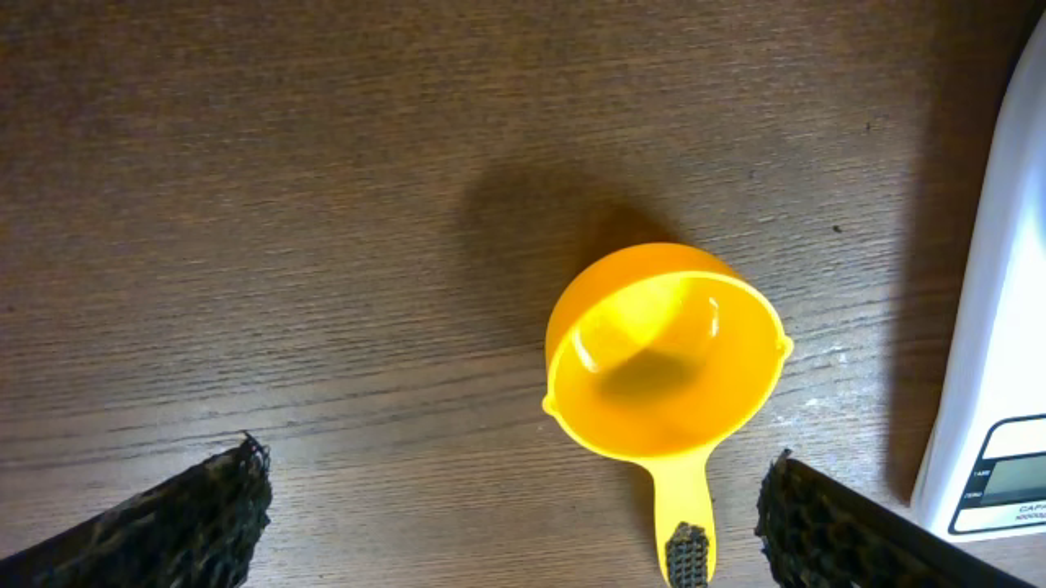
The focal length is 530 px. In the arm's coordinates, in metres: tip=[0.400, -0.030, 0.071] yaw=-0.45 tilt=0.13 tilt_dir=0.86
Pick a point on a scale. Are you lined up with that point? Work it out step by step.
Scale: at (978, 497)
Where the gripper would land: (512, 319)
Gap right in the image ≈ 0.162 m
Gap up in the image ≈ -0.061 m
Image right, in the arm's axes = (cos(yaw), sin(yaw)) = (cos(-0.45), sin(-0.45)) = (0.900, -0.435)
Image up, in the arm's axes = (-sin(yaw), cos(yaw)) = (0.435, 0.900)
Move = gap right · image right + gap up · image up = 0.162 · (0.900, -0.435) + (-0.061) · (0.435, 0.900) = (0.119, -0.125) m
New position = tip + move = (0.400, -0.030) + (0.119, -0.125) = (0.519, -0.155) m
Distance to move = √(0.119² + (-0.125)²) = 0.173 m
Lined up (within 0.02 m)? 0.173 ≥ 0.02, so no
